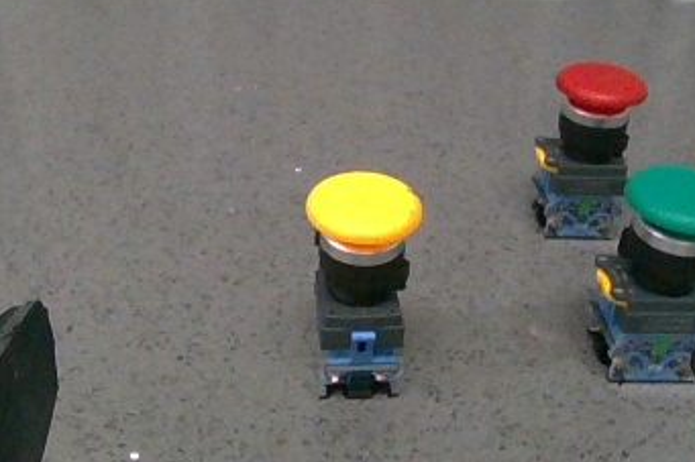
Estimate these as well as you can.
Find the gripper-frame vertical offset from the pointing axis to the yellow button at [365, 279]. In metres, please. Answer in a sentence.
The up/down offset of the yellow button at [365, 279] from the tool axis, in the tool frame, is 0.105 metres down.
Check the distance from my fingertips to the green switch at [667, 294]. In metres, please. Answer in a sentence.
The green switch at [667, 294] is located 0.217 metres from the end effector's fingertips.
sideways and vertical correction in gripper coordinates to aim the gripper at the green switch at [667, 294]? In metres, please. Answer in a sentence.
To line the gripper up with the green switch at [667, 294] in its own frame, it should move 0.121 metres right and 0.116 metres down.
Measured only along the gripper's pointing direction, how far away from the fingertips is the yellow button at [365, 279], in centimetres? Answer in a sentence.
Only counting the approach direction, the yellow button at [365, 279] is forward of the fingertip plane by 13.3 centimetres.
